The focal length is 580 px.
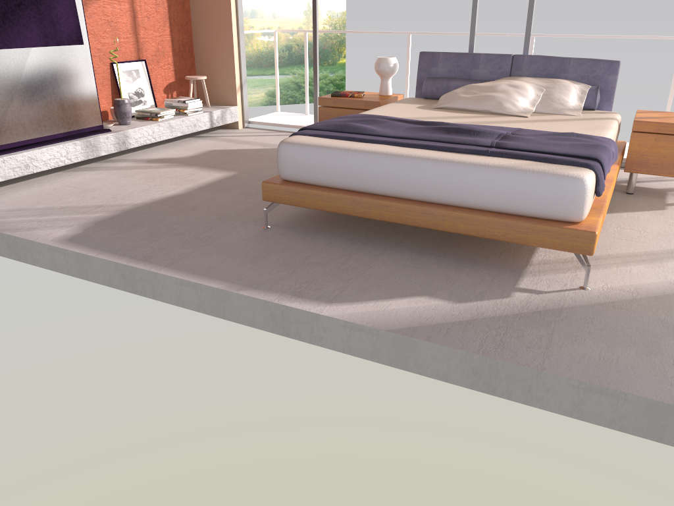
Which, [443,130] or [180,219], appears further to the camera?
[180,219]

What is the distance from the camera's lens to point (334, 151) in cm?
342

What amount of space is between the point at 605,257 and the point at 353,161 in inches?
60.7

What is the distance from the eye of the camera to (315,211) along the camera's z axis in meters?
4.10

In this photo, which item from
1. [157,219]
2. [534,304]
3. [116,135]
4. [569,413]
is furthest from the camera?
[116,135]

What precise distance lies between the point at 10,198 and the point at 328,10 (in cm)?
2164

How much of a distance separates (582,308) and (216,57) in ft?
17.5

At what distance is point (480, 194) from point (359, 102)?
8.00 ft

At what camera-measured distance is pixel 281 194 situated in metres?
3.63

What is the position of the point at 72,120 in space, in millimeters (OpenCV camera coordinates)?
(-2272, -1137, 5005)

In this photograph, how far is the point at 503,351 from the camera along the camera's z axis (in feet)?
7.90

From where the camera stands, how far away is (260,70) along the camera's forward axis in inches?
926

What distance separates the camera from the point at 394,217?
331 centimetres

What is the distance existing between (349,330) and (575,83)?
10.4 ft

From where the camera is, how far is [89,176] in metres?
4.94

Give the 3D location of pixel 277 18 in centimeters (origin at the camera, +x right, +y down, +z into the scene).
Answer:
(-235, -924, 2306)

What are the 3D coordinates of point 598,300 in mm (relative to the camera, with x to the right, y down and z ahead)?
(1273, 229, 2840)

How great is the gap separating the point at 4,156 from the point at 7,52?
79cm

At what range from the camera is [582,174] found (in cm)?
287

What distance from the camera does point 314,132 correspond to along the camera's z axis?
3.75 m

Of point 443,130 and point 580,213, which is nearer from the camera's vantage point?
point 580,213

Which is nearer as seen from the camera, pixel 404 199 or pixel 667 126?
pixel 404 199

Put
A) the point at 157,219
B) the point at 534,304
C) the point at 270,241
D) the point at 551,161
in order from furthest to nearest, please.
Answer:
the point at 157,219
the point at 270,241
the point at 551,161
the point at 534,304
